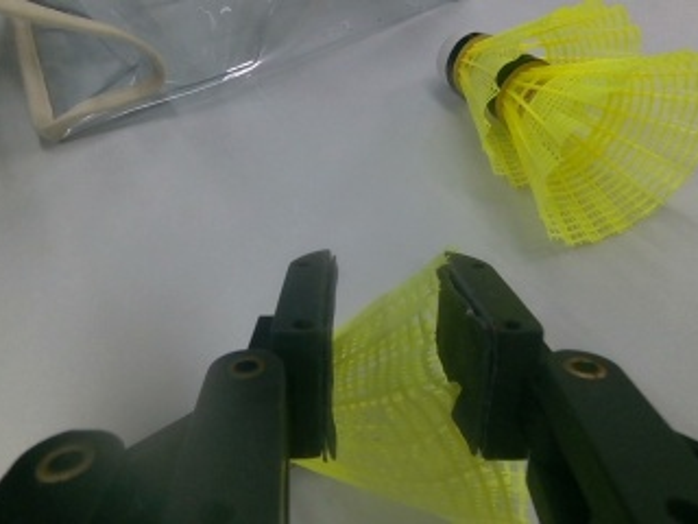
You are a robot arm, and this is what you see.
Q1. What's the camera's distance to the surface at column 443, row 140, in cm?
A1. About 20.4 centimeters from the camera.

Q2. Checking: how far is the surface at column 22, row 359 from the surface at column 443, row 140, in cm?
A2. 18.3 centimeters or so.

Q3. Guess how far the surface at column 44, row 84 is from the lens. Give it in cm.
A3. 25.0 centimeters, roughly.

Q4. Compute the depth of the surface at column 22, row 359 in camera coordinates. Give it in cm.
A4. I'd estimate 16.4 centimeters.

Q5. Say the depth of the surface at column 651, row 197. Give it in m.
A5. 0.170 meters from the camera.

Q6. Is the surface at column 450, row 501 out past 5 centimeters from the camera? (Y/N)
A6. Y

